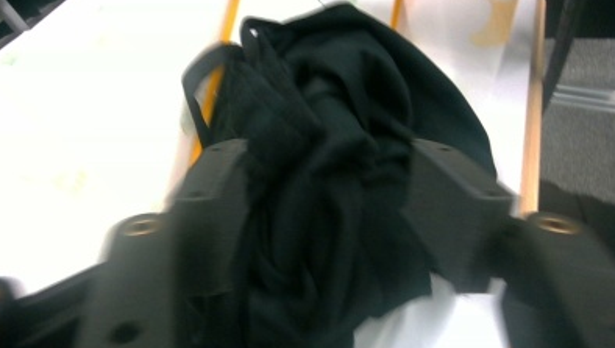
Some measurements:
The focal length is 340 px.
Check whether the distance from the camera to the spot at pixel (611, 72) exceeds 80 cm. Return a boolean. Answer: true
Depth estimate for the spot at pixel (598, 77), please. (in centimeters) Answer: Roughly 103.1 cm.
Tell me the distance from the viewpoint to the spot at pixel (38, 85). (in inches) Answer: The depth is 13.3 in.
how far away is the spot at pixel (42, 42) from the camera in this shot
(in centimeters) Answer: It's roughly 38.9 cm from the lens.
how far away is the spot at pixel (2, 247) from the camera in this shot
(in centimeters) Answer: About 22.5 cm.
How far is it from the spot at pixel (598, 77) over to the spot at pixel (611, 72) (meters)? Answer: Somewhere around 0.045 m.
